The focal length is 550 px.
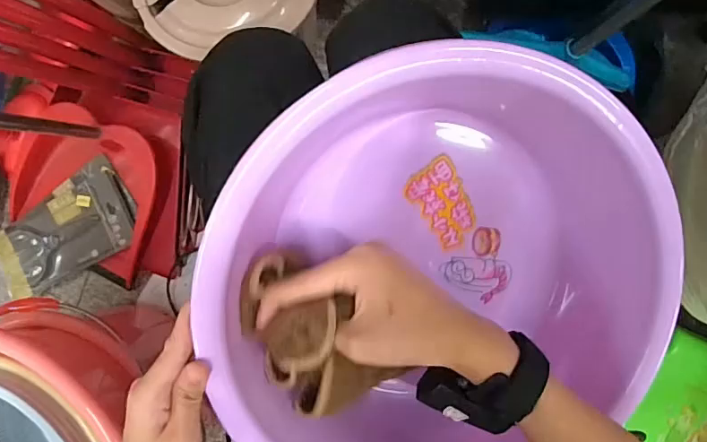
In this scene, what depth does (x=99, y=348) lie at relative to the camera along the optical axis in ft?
1.730

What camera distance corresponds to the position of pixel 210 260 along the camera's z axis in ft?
0.982

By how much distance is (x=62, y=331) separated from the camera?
1.729 feet

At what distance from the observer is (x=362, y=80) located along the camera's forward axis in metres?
0.284

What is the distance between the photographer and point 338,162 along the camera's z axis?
15.81 inches

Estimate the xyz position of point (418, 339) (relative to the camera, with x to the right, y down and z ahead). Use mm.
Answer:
(39, 69, 317)

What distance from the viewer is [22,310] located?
528 millimetres

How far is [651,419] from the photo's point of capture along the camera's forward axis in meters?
0.596

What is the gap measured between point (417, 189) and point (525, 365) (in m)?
0.159

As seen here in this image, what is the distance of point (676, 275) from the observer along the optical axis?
323 mm

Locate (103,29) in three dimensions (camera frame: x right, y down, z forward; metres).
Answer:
(-0.310, -0.253, 0.622)

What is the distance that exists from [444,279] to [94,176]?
599 millimetres

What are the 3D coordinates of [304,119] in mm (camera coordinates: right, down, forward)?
(-25, -53, 286)

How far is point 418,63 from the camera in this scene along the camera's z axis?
0.938ft
